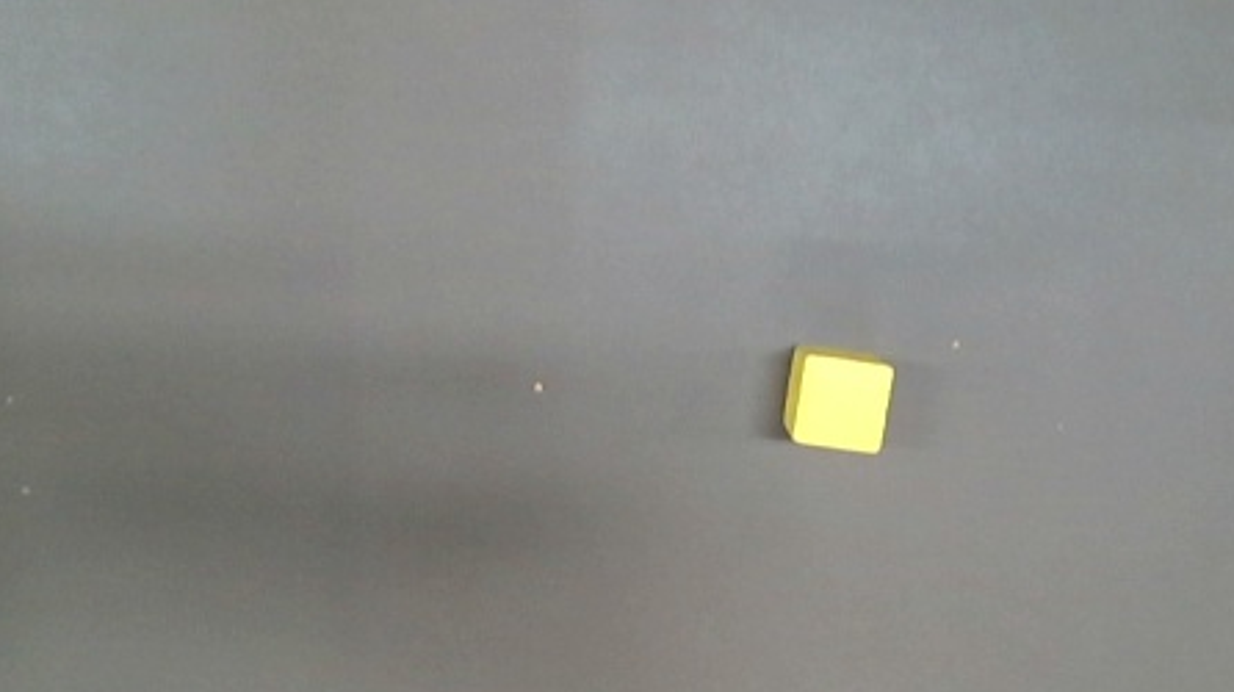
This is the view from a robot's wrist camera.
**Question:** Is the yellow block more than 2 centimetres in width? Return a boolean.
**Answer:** True

